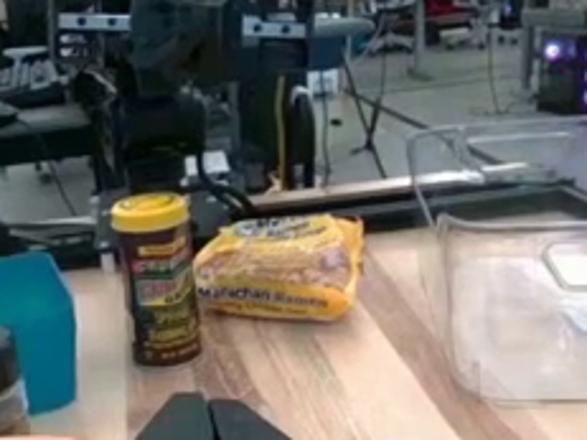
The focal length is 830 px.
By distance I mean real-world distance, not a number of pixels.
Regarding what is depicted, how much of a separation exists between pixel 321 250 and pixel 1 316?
0.772 feet

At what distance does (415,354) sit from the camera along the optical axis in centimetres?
53.9

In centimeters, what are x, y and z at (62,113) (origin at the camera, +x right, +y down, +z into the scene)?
(-38.1, -17.7, 133.9)

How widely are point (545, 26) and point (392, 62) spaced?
73.5 centimetres

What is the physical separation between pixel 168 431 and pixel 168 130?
640 mm

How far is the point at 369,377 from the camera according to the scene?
0.51m

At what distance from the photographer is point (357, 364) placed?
53.0 centimetres

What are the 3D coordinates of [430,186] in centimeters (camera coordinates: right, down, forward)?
(12.5, -2.9, 83.3)

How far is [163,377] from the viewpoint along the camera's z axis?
0.52 metres

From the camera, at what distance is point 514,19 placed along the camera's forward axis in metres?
4.37

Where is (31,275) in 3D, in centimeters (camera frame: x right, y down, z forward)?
(-18.5, 3.9, 56.3)

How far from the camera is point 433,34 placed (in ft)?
14.61

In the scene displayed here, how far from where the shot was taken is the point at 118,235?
0.52m

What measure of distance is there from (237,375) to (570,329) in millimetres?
191

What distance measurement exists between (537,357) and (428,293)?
0.17 metres

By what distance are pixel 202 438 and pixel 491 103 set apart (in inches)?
150.05

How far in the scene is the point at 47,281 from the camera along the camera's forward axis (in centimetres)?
55.0

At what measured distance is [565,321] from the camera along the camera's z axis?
46.1 cm
